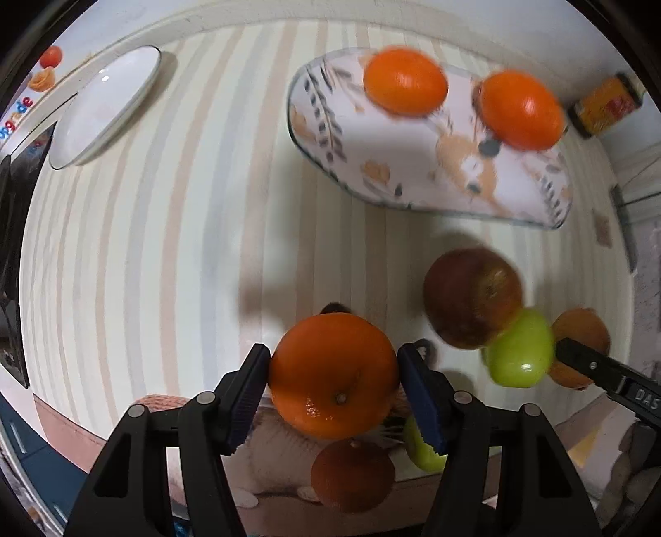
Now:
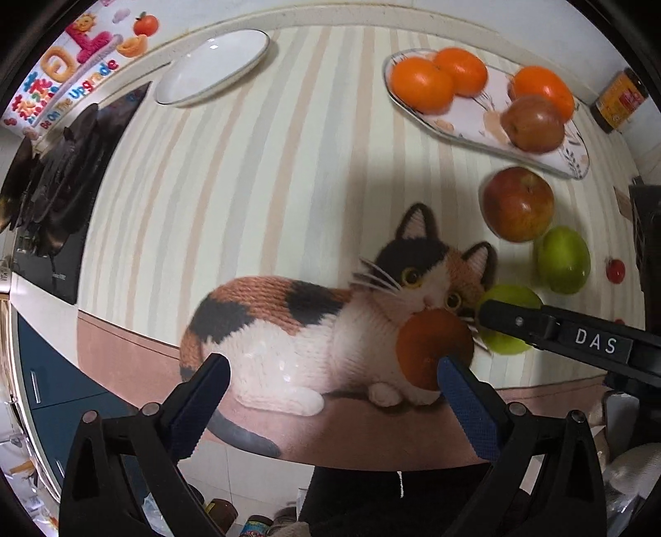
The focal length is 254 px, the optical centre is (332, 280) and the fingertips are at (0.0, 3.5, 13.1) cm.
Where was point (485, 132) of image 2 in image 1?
[437, 172]
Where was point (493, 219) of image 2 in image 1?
[437, 322]
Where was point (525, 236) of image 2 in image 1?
[478, 344]
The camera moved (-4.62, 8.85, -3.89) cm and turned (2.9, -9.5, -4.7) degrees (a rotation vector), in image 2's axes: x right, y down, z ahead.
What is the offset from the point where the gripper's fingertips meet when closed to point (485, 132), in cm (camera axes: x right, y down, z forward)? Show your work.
In image 1: (437, 172)
Lens distortion: too large to triangulate
Depth by eye: about 19.4 cm
Right of the camera: about 15.9 cm
Down from the camera: about -15.3 cm
From the fingertips = (right, down, depth) - fingertips = (15.9, -15.3, 19.4) - (0.0, 3.5, 13.1) = (15.9, -18.8, 6.3) cm
Is that point where the fingertips would close? no
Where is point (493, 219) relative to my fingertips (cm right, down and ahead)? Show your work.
In image 1: (437, 322)
Lens distortion: too large to triangulate
Depth by eye: about 17.1 cm
Right of the camera: about 12.9 cm
Down from the camera: about -4.9 cm
From the fingertips = (right, down, depth) - fingertips = (12.9, -4.9, 17.1) - (0.0, 3.5, 13.1) = (12.9, -8.4, 4.0) cm
Is that point where the fingertips would close? no
